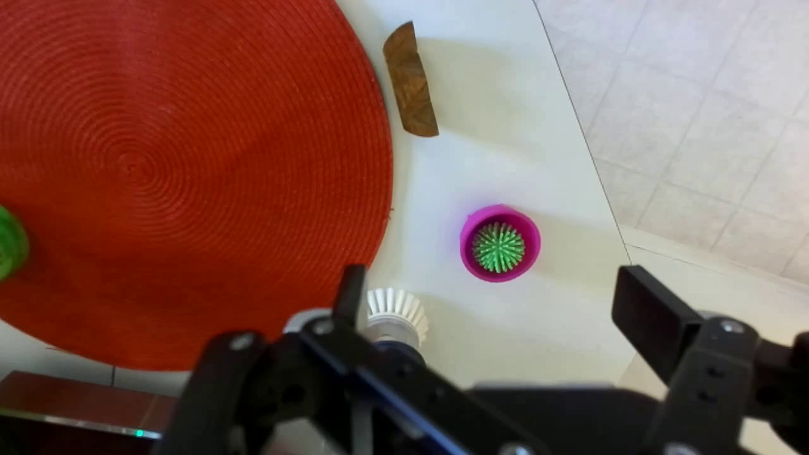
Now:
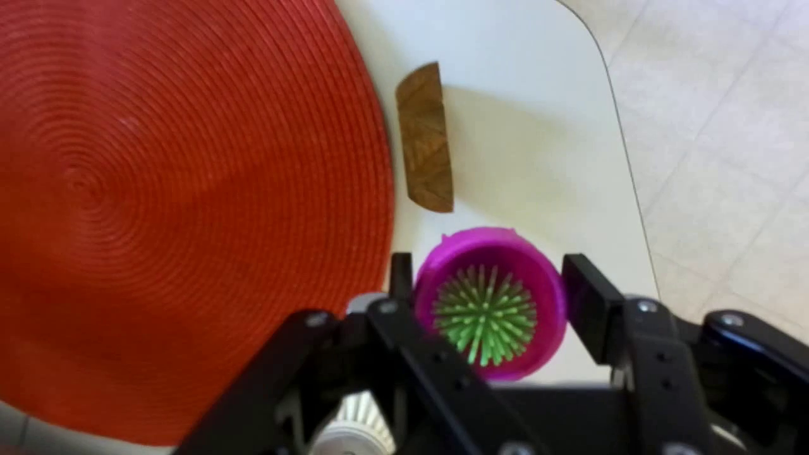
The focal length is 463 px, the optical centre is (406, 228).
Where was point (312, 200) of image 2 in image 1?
[326, 147]
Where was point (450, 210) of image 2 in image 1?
[436, 133]
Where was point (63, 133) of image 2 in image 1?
[112, 125]
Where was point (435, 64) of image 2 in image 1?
[410, 23]
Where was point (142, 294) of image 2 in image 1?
[199, 248]
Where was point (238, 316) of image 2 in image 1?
[281, 251]
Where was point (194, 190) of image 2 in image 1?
[230, 154]
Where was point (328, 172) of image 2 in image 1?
[336, 122]
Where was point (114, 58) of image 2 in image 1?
[146, 56]
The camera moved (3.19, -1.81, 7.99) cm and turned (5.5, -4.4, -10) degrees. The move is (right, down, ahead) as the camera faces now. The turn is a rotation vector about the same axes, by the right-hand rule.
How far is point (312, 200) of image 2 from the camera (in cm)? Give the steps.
In image 1: (326, 147)
Lens distortion: small
Corrected for the turn = (326, 147) rotated by (-5.5, 4.4, 10) degrees = (374, 183)
Disparity in x = 374 - 312 = 62 px
Pixels from centre = 374 - 406 = -32 px
Depth = (focal length * move right - pixels from centre * move ahead) / disparity = (463 * 3.19 - (-32) * 7.99) / 62 = (1476.97 - (-255.68)) / 62 = 1732.65 / 62 = 27.9 cm
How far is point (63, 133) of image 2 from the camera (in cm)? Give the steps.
In image 1: (112, 125)
Lens distortion: small
Corrected for the turn = (112, 125) rotated by (-5.5, 4.4, 10) degrees = (182, 131)
Disparity in x = 182 - 63 = 119 px
Pixels from centre = 182 - 406 = -224 px
Depth = (focal length * move right - pixels from centre * move ahead) / disparity = (463 * 3.19 - (-224) * 7.99) / 119 = (1476.97 - (-1789.76)) / 119 = 3266.73 / 119 = 27.5 cm
